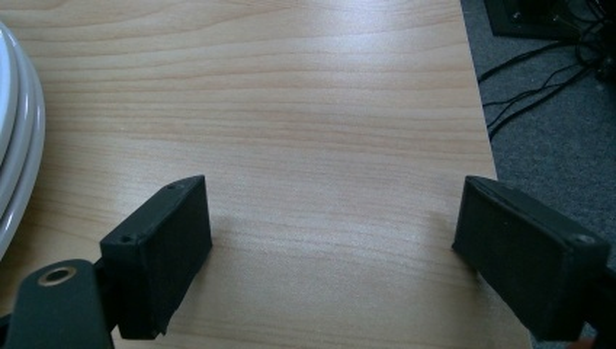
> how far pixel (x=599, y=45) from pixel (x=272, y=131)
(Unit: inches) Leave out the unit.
56.4
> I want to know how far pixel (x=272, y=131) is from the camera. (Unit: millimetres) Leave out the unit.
124
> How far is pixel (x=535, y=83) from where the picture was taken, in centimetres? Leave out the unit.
99.3
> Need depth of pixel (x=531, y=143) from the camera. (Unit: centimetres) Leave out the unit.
89.0
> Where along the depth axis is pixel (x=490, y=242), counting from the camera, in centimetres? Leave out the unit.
7.5
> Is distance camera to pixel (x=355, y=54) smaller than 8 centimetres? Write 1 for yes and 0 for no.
0
